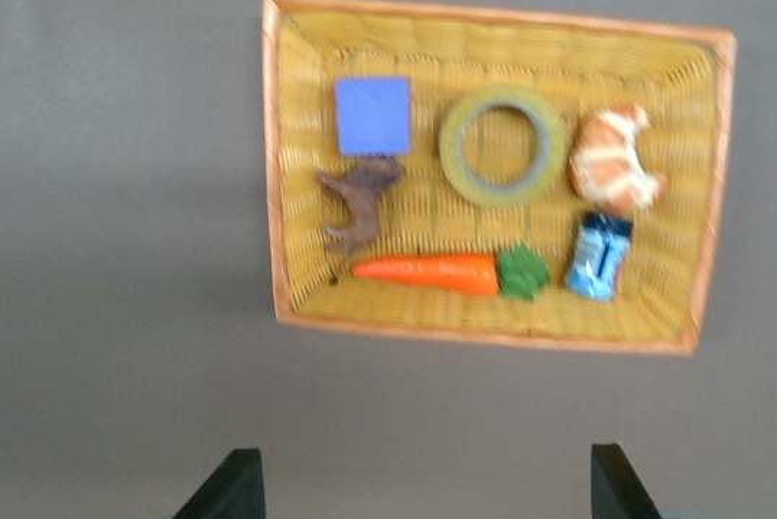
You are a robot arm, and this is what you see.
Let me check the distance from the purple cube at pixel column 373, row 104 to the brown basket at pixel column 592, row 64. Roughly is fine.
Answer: approx. 199 millimeters
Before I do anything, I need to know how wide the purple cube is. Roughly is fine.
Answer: approx. 61 millimeters
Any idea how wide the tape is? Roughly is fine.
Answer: approx. 118 millimeters
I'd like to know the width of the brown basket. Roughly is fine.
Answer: approx. 393 millimeters
